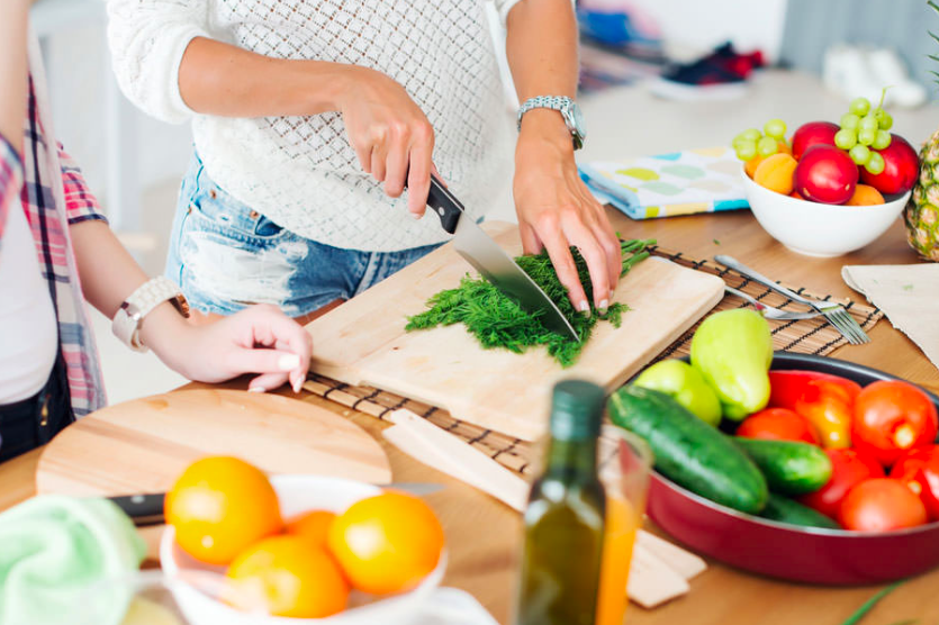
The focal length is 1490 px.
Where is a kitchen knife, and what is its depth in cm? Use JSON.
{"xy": [154, 500], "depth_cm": 105.4}
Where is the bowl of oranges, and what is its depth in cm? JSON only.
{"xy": [299, 562], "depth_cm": 89.2}
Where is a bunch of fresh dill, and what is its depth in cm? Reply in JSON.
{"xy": [518, 323], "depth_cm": 135.4}
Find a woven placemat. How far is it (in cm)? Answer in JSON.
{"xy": [520, 451], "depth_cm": 121.2}
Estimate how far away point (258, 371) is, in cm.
128.0
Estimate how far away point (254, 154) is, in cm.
153.8
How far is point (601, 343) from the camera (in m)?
1.36
